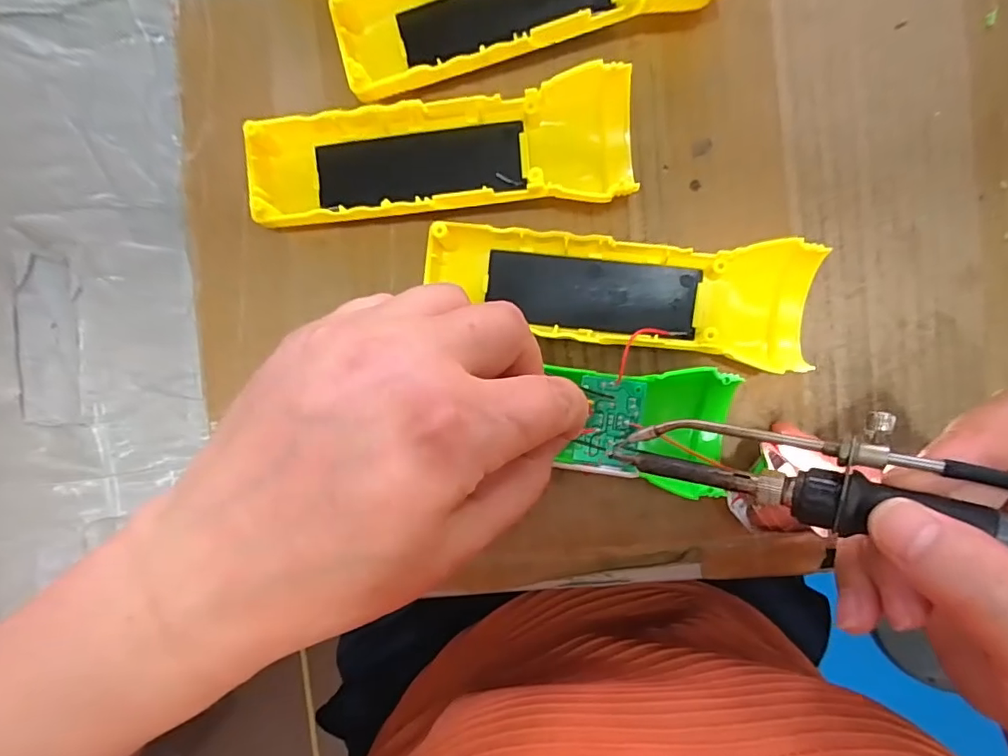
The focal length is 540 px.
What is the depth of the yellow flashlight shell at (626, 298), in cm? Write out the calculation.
Edge pixels: (422, 278), (809, 296)
True size ≈ 16.5 cm
Size in pixels = √((809 − 422)² + (296 − 278)²) = 387 px
Distance from the camera = focal length × true size ÷ size in pixels = 540 × 16.5 ÷ 387 = 23.0 cm
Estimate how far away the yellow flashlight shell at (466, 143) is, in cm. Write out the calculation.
Edge pixels: (247, 161), (629, 131)
True size ≈ 16.5 cm
Size in pixels = √((629 − 247)² + (161 − 131)²) = 383 px
Distance from the camera = focal length × true size ÷ size in pixels = 540 × 16.5 ÷ 383 = 23.3 cm
